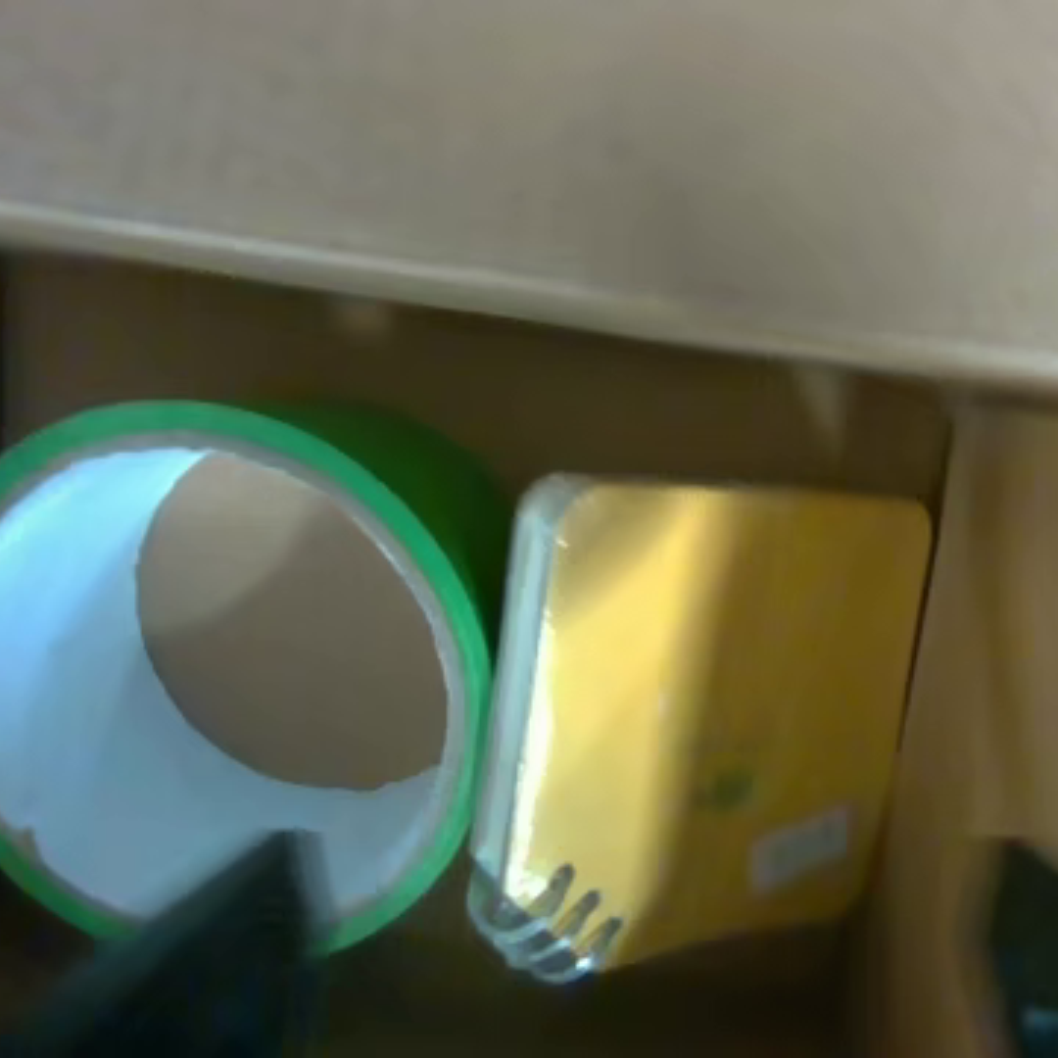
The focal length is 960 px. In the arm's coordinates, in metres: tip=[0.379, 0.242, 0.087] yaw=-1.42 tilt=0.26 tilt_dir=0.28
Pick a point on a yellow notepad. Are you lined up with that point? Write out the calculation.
Yellow notepad: pixel (712, 603)
Spot straight below the gripper: (662, 696)
Error right in the picture ≈ 0.008 m
Error up in the picture ≈ 0.012 m
Picture right, in the arm's axes = (cos(yaw), sin(yaw)) = (cos(-1.42), sin(-1.42)) = (0.150, -0.989)
Picture up, in the arm's axes = (-sin(yaw), cos(yaw)) = (0.989, 0.150)
Move = error right · picture right + error up · picture up = 0.008 · (0.150, -0.989) + 0.012 · (0.989, 0.150) = (0.013, -0.006) m
New position = tip + move = (0.379, 0.242) + (0.013, -0.006) = (0.392, 0.236) m
Distance to move = √(0.013² + (-0.006)²) = 0.014 m
Lined up (within 0.02 m)? 0.014 < 0.02, so yes
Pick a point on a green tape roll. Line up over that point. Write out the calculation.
Green tape roll: pixel (107, 803)
Spot straight below the gripper: (662, 696)
Error right in the picture ≈ -0.098 m
Error up in the picture ≈ -0.028 m
Picture right, in the arm's axes = (cos(yaw), sin(yaw)) = (cos(-1.42), sin(-1.42)) = (0.150, -0.989)
Picture up, in the arm's axes = (-sin(yaw), cos(yaw)) = (0.989, 0.150)
Move = error right · picture right + error up · picture up = -0.098 · (0.150, -0.989) + (-0.028) · (0.989, 0.150) = (-0.042, 0.093) m
New position = tip + move = (0.379, 0.242) + (-0.042, 0.093) = (0.337, 0.335) m
Distance to move = √((-0.042)² + 0.093²) = 0.102 m
Lined up before moving (within 0.02 m)? 0.102 ≥ 0.02, so no
